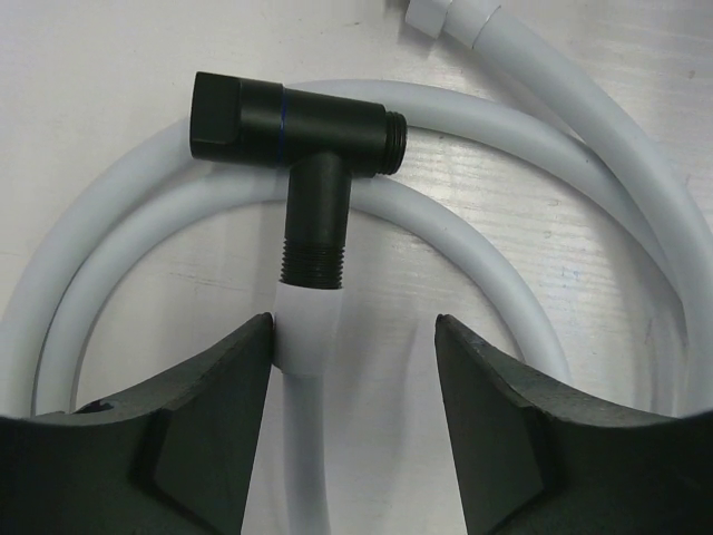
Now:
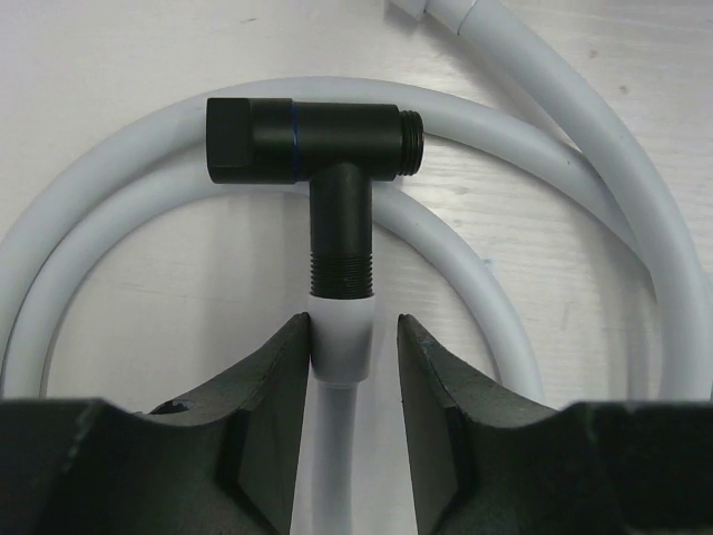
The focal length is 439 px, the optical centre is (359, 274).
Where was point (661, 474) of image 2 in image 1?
on the gripper
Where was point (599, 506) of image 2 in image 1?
on the gripper
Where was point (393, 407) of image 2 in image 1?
hidden
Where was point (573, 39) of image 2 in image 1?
[668, 56]
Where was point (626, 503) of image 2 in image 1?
on the gripper
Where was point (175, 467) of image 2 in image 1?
on the gripper
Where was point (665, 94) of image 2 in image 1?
out of view
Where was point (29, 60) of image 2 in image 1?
[129, 53]
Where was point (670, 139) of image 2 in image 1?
out of view
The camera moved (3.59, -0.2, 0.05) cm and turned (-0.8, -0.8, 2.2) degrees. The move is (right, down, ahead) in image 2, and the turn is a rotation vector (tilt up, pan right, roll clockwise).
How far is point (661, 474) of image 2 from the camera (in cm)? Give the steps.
Same point in image 1: it moves with the camera, so can't triangulate
Depth ≈ 3.1 cm
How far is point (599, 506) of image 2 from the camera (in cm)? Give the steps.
Same point in image 1: it moves with the camera, so can't triangulate
Depth ≈ 3.1 cm
